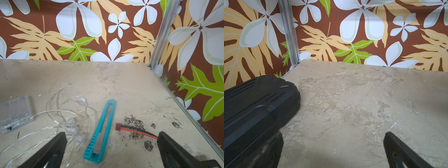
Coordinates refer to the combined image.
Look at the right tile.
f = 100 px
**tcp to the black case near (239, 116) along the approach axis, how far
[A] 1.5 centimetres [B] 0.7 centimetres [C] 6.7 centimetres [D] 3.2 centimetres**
C

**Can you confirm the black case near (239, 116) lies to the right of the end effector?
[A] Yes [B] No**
B

